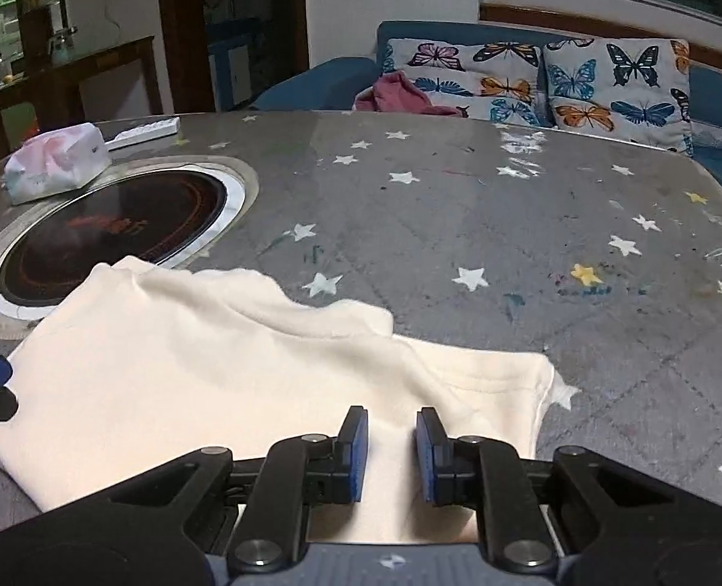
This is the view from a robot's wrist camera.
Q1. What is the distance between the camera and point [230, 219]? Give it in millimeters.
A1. 363 millimeters

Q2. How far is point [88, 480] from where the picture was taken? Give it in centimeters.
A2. 13.9 centimeters

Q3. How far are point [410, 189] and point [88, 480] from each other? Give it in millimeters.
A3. 321 millimeters

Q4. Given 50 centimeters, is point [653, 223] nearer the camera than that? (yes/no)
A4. Yes

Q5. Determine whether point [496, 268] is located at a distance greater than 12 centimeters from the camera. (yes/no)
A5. Yes

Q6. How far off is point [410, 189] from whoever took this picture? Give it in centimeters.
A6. 38.0 centimeters

